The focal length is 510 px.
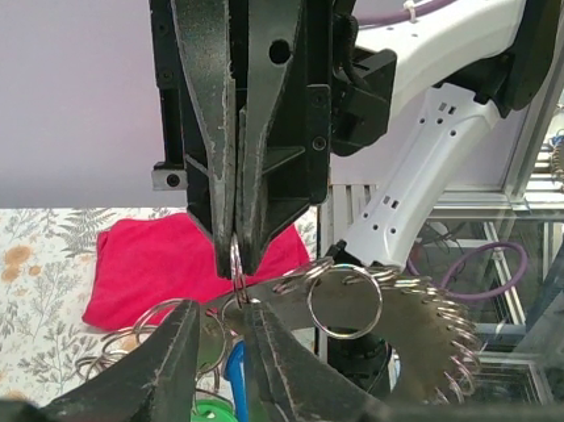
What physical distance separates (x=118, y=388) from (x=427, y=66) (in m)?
0.375

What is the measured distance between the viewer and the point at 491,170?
840mm

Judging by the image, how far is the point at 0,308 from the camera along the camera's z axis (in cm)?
69.9

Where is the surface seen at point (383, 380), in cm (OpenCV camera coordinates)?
(11.5, 19.4, 58.6)

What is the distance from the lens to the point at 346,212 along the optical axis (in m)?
0.832

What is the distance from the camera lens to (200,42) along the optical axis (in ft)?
0.603

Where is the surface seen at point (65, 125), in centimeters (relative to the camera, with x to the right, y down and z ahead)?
(-35.8, -14.2, 82.3)

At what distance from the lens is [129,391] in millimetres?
77

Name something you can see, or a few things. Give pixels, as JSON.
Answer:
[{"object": "thin silvery keyring", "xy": [237, 260]}]

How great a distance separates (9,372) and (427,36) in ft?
1.996

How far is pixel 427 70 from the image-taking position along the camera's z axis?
0.403 m

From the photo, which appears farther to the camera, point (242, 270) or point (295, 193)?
point (295, 193)

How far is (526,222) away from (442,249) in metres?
0.157

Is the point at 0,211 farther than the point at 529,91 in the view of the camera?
Yes

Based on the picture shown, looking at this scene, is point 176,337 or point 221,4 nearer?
point 176,337

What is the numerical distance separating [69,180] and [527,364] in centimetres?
100.7

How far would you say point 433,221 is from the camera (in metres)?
0.830

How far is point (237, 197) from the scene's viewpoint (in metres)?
0.158
